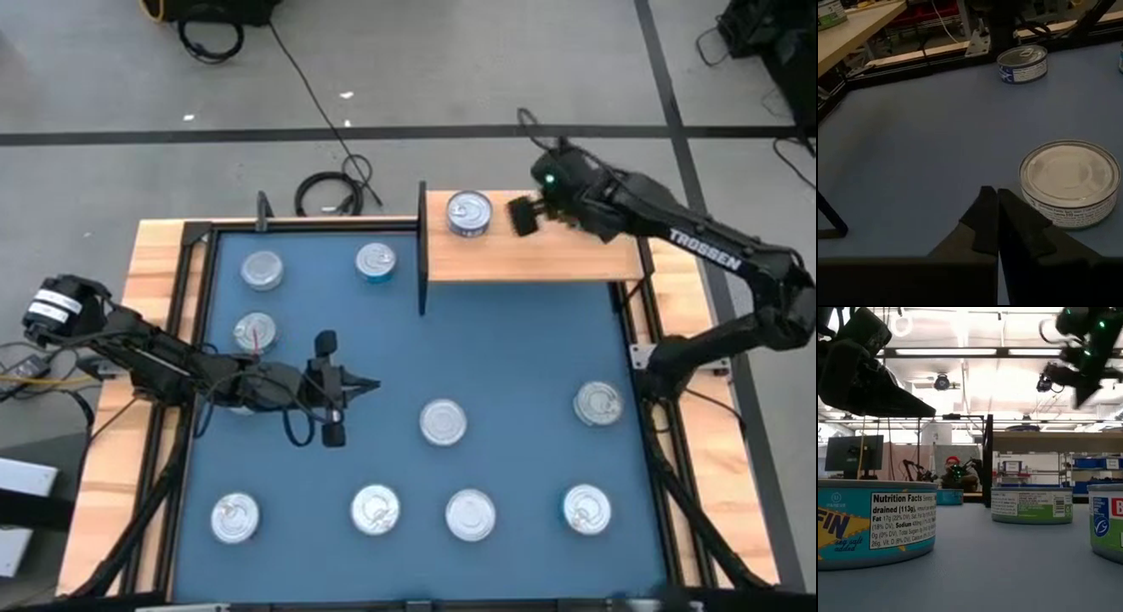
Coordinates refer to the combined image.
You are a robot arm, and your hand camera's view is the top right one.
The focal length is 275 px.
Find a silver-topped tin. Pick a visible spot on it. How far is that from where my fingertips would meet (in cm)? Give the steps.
Where the fingertips would meet: pixel (1001, 203), depth ~ 11.0 cm
Silver-topped tin: pixel (1070, 181), depth ~ 23.2 cm
Ahead = object depth - fingertip depth = 23.2 - 11.0 = 12.2 cm
Right of the fingertips ~ 6.9 cm
Down from the fingertips ~ 0.4 cm
Distance = sqrt(ahead**2 + right**2 + down**2) = sqrt(12.2**2 + 6.9**2 + 0.4**2) = 14.0 cm
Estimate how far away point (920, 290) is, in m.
0.036
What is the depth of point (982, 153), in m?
0.339
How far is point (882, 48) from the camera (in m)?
3.497
